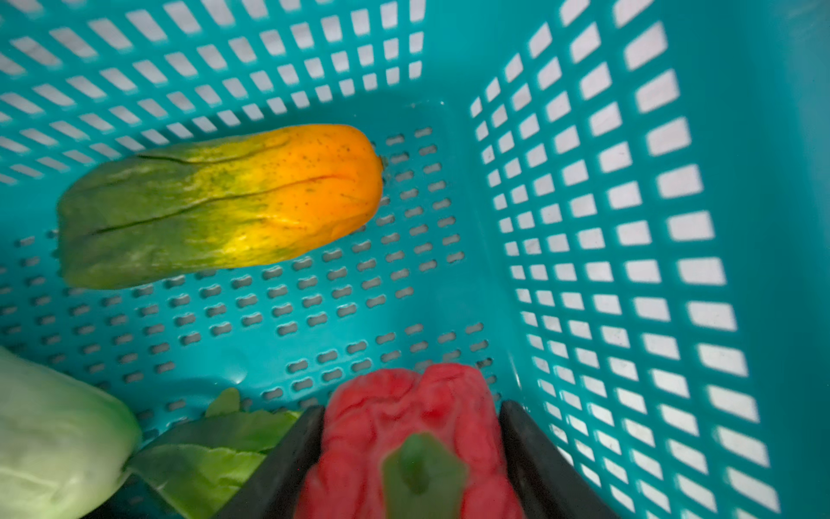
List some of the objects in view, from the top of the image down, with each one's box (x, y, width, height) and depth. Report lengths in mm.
- teal plastic basket: [0, 0, 830, 519], 88 mm
- green and orange papaya: [57, 125, 326, 164], 103 mm
- green leafy vegetable: [128, 388, 171, 131], 120 mm

